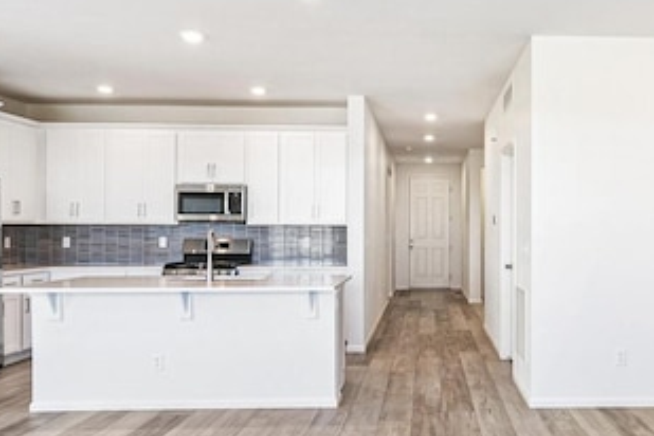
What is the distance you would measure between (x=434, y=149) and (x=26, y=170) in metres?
6.02

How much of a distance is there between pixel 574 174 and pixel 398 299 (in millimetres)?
6901

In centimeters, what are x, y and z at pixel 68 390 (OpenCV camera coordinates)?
(-177, 123, 498)

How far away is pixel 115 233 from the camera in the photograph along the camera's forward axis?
24.8 feet

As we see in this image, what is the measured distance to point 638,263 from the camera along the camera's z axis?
168 inches

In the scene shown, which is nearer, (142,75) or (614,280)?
(614,280)

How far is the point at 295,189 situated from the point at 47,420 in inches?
130

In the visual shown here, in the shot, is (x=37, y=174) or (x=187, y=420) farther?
(x=37, y=174)

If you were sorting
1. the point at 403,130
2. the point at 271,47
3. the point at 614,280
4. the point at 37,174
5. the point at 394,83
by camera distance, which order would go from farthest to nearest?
the point at 403,130 → the point at 37,174 → the point at 394,83 → the point at 271,47 → the point at 614,280

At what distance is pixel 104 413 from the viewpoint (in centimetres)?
483

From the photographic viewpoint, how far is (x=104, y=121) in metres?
7.63

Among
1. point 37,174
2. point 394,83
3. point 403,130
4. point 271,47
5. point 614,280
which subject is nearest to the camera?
point 614,280

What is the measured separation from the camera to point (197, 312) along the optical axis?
16.0 feet

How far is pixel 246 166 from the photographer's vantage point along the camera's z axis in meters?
7.19

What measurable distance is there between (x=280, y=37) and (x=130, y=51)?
1346mm

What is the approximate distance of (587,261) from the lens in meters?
4.33

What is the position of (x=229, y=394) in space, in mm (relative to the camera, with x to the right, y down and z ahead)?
(-657, 1271, 4828)

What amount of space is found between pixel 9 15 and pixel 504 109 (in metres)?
3.99

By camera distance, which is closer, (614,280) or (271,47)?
(614,280)

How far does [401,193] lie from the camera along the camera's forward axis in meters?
12.4

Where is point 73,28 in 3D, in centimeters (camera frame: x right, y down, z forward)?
(-168, -130, 484)

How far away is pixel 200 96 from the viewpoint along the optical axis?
282 inches

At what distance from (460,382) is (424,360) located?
890 millimetres
